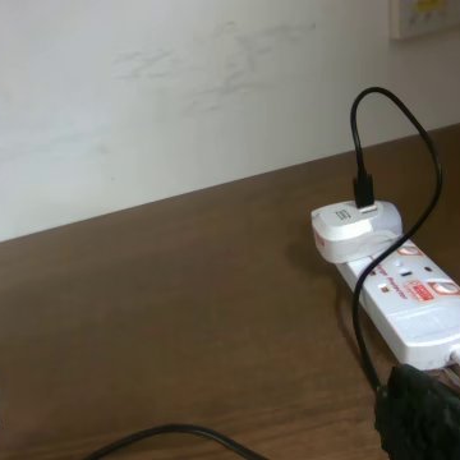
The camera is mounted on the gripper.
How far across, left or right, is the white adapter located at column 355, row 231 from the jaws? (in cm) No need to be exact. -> Right 14 cm
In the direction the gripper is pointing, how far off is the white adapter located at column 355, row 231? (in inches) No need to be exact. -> 10 in
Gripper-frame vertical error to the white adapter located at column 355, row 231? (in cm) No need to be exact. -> Down 7 cm
